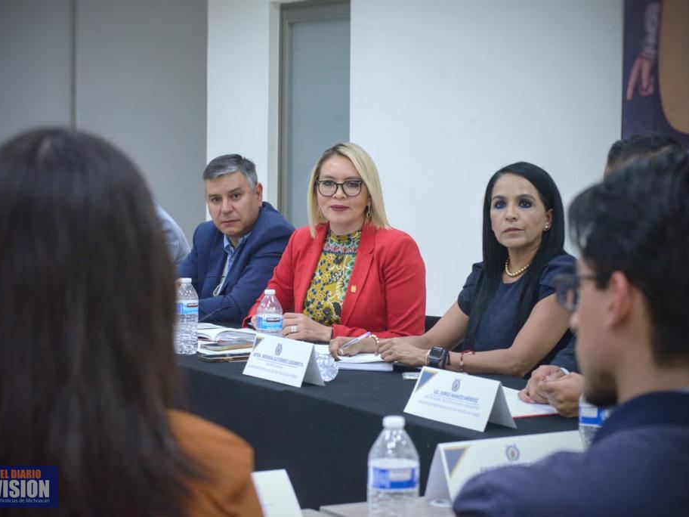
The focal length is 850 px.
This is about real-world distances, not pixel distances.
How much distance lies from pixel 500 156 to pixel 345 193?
1528 millimetres

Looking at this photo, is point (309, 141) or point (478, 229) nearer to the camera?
point (478, 229)

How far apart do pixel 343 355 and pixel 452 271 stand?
2.12m

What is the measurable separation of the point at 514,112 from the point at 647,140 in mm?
1761

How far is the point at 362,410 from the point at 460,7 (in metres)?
3.29

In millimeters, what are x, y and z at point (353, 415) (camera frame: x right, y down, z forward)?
(21, 387, 2106)

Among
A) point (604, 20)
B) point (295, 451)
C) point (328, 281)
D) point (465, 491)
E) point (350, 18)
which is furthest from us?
point (350, 18)

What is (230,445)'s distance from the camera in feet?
2.91

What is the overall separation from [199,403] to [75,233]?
1992 mm

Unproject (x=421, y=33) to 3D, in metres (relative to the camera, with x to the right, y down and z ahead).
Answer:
(0.45, -1.30, 4.96)

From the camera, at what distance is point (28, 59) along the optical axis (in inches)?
233

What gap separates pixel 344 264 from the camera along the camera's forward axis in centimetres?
338

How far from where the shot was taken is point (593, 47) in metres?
4.28

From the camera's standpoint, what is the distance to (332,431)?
2176 millimetres

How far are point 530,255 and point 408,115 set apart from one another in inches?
94.5

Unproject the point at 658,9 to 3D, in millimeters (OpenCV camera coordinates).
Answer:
(1420, -1126, 3884)

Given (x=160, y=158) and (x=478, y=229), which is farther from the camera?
(x=160, y=158)

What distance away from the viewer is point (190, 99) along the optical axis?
620cm

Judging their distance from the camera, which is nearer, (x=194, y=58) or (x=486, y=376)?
(x=486, y=376)

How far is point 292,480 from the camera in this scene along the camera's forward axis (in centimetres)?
232

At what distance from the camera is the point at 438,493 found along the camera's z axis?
1433 millimetres

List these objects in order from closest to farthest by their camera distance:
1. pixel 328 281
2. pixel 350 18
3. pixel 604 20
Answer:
pixel 328 281
pixel 604 20
pixel 350 18

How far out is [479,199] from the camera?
468 cm
